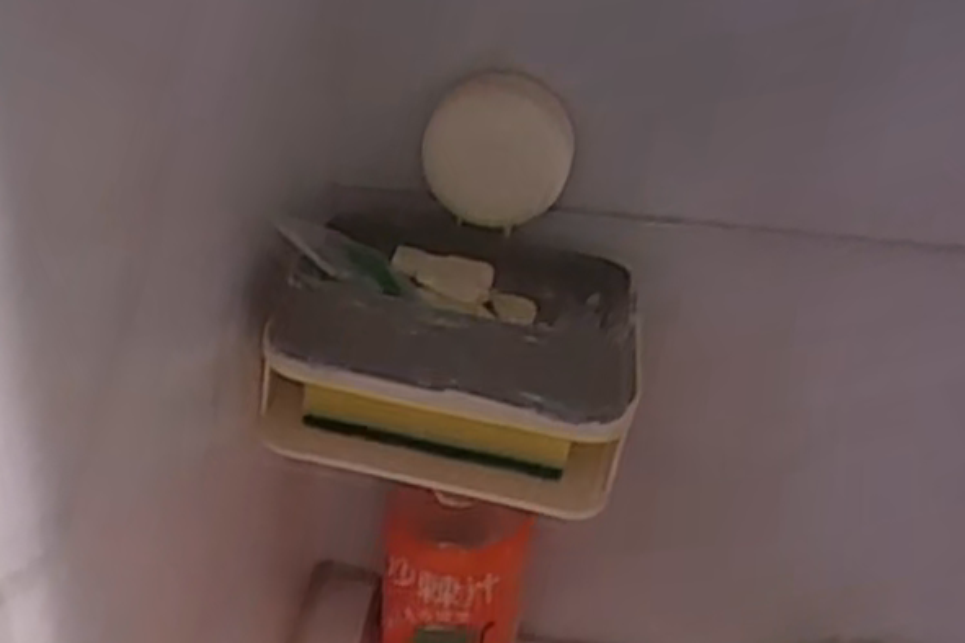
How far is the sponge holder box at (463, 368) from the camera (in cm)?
42.3
